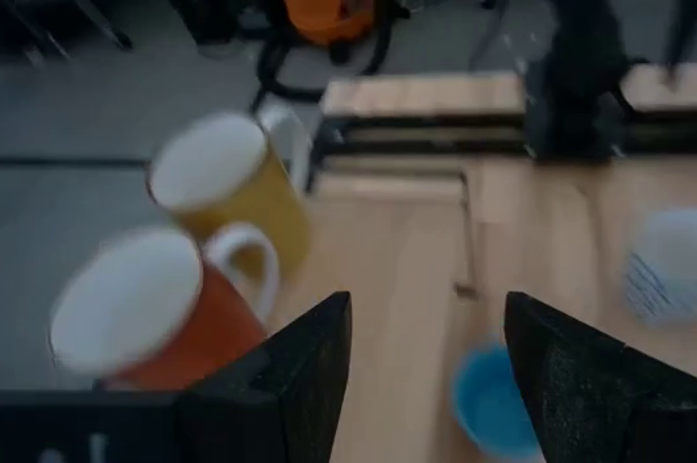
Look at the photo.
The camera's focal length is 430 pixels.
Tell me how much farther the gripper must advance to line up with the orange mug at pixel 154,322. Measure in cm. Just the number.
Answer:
10.2
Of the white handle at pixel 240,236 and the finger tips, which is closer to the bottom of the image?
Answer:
the finger tips
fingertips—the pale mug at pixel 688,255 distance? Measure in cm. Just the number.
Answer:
34.3
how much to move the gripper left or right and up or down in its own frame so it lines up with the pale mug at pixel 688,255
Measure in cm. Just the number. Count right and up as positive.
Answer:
(23.5, -7.9)
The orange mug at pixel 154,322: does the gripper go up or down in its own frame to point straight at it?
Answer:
down
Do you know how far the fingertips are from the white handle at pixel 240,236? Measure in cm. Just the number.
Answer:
19.8
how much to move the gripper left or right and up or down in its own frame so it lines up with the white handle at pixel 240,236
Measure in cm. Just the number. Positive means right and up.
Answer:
(-11.1, -3.5)
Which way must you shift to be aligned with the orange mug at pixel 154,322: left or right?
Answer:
left
